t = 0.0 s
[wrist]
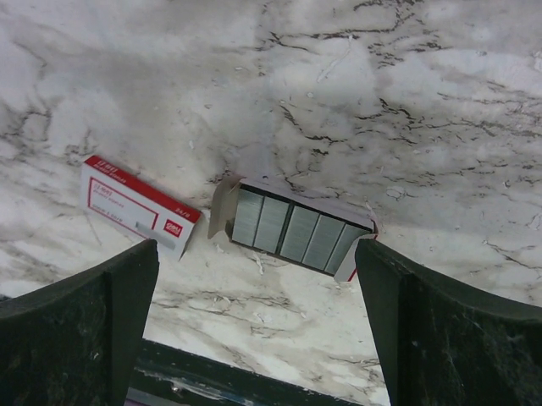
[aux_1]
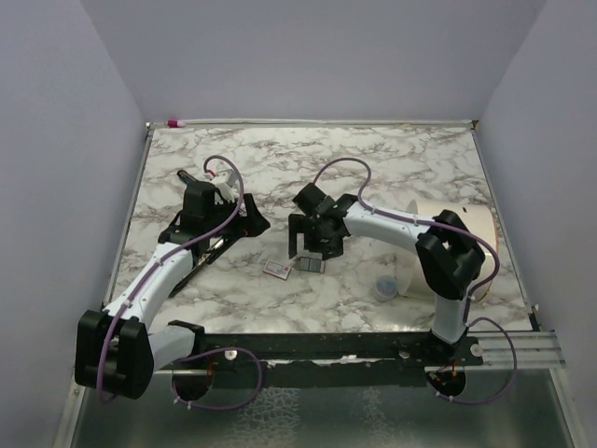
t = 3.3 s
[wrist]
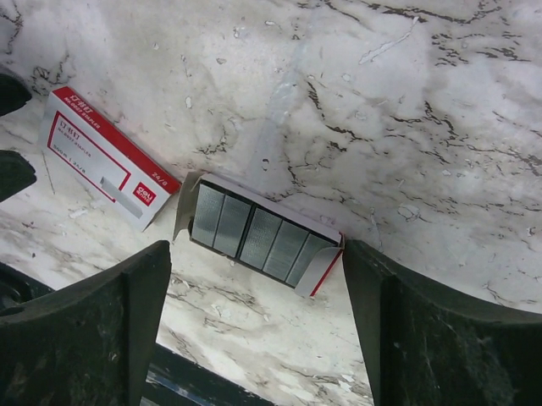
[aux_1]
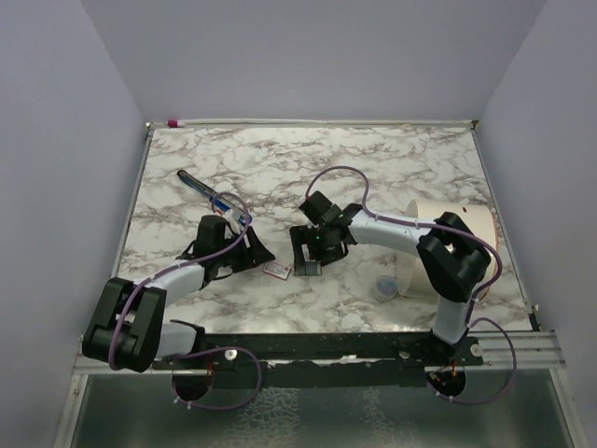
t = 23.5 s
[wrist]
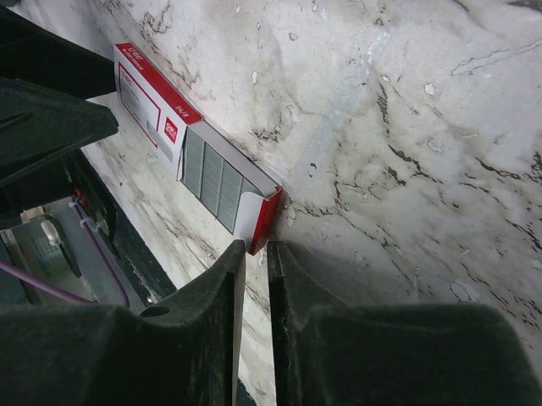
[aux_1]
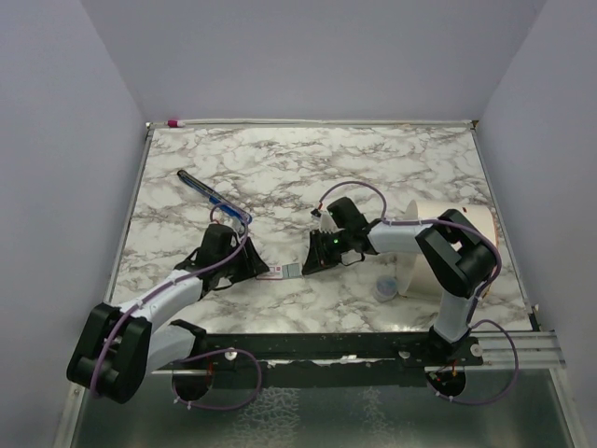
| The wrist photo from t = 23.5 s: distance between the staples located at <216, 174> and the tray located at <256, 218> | 1 inch |
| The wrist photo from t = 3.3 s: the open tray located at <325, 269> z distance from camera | 6 inches |
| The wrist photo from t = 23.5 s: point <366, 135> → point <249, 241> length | 3 inches |
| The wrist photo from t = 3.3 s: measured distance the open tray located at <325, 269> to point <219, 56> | 4 inches |
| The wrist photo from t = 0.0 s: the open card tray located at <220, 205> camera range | 7 inches |
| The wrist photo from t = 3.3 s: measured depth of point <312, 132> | 5 inches |
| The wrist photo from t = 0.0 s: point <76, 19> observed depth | 6 inches |
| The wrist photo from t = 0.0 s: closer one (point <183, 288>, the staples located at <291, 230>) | the staples located at <291, 230> |
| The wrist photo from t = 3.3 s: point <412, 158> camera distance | 5 inches |
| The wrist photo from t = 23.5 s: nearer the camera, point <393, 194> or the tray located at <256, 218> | point <393, 194> |
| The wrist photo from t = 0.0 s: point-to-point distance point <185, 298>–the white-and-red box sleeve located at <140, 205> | 4 inches |
